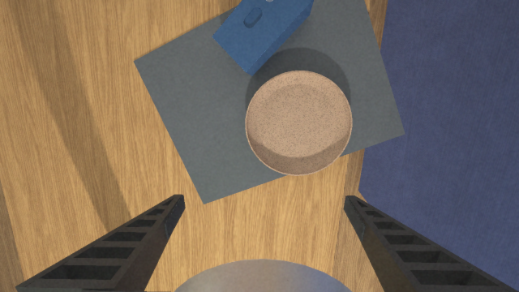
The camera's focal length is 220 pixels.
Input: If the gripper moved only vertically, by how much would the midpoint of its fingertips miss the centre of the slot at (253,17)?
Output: About 18.2cm.
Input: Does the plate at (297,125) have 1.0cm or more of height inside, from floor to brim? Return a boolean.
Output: True
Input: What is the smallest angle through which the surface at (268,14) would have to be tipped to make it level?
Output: About 0 degrees.
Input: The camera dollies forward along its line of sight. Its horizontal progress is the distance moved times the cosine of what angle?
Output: About 75 degrees.
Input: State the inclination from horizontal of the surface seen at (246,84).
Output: About 0 degrees.
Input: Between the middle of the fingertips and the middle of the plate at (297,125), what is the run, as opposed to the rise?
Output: About 3.7cm.
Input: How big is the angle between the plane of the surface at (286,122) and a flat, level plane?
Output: About 0 degrees.
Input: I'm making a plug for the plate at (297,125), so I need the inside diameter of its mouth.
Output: About 18.0cm.
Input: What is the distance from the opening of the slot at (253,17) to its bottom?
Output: About 0.4cm.
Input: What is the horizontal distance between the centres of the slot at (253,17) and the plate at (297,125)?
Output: About 17.5cm.
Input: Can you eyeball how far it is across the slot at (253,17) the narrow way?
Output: About 1.7cm.
